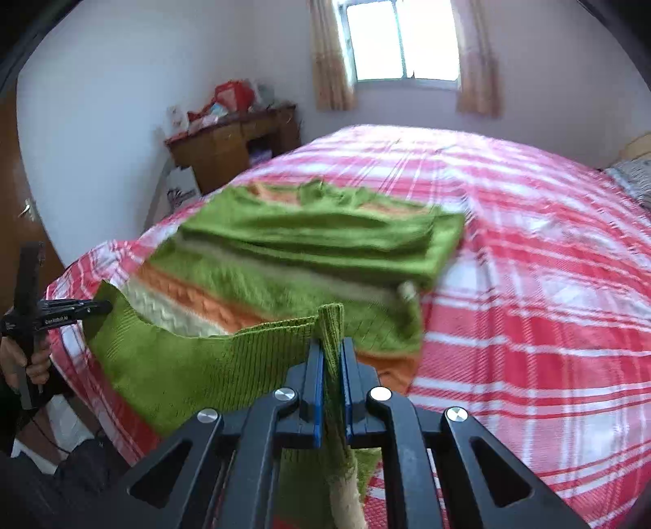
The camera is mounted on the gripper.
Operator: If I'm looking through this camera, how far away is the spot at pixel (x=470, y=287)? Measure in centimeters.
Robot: Its depth is about 21.3cm.
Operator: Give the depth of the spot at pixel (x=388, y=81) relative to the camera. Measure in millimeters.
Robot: I'd estimate 1595mm.
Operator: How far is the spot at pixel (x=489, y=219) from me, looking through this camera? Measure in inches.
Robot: Its depth is about 12.1in.
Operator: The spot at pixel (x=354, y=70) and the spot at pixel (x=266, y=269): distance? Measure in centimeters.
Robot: Roughly 234.9cm in a straight line.
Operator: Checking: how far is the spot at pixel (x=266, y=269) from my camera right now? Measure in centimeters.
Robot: The depth is 26.5cm.
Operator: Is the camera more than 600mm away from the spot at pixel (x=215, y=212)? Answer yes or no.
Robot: no
